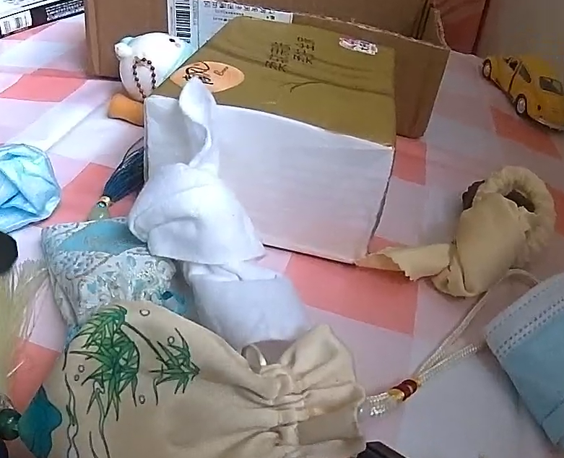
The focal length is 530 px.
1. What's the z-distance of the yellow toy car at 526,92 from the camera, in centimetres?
Approximately 41.4 cm
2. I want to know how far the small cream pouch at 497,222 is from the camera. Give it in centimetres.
Approximately 21.1 cm
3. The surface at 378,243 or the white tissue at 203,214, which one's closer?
The white tissue at 203,214
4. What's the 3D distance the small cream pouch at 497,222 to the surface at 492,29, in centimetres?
Approximately 72.0 cm
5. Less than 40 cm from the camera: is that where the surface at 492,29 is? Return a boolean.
False
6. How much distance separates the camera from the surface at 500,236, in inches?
Approximately 8.2 in
